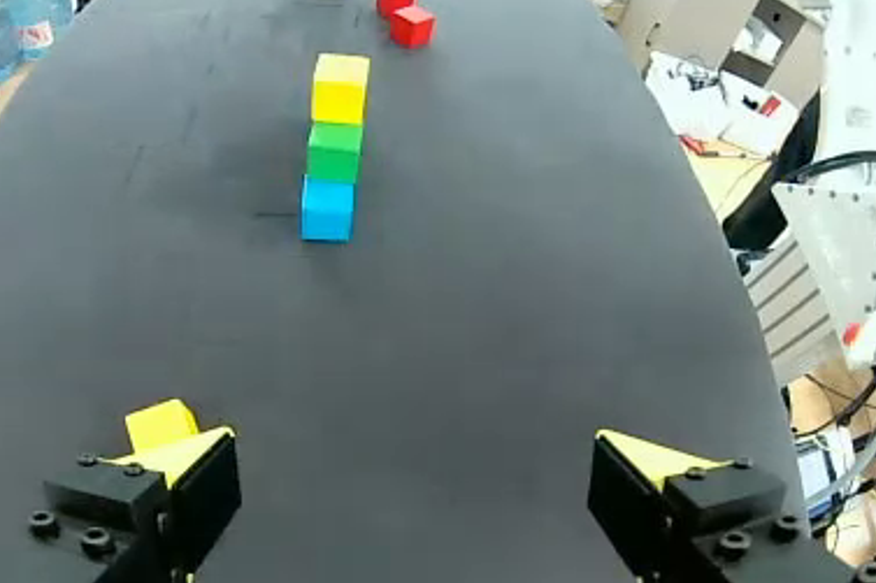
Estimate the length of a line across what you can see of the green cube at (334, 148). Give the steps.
Actual size: about 3.5 cm
Edges: (331, 181), (337, 123)
Size in pixels = sqrt((337 - 331)^2 + (181 - 123)^2) = 58 px
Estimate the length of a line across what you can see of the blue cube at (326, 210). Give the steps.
Actual size: about 3.6 cm
Edges: (324, 239), (329, 181)
Size in pixels = sqrt((329 - 324)^2 + (239 - 181)^2) = 58 px
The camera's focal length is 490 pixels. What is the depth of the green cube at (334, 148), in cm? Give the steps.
Depth = focal length * actual size / size in pixels = 490 * 3.5 / 58 = 29.6 cm
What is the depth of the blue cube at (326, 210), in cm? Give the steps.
Depth = focal length * actual size / size in pixels = 490 * 3.6 / 58 = 30.4 cm
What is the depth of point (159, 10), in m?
0.450
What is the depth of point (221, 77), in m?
0.390
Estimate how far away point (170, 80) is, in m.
0.380
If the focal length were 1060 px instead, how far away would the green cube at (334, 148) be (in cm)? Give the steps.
Depth = focal length * actual size / size in pixels = 1060 * 3.5 / 58 = 64.0 cm
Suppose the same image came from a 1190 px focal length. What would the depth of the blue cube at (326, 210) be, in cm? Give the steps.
Depth = focal length * actual size / size in pixels = 1190 * 3.6 / 58 = 73.9 cm
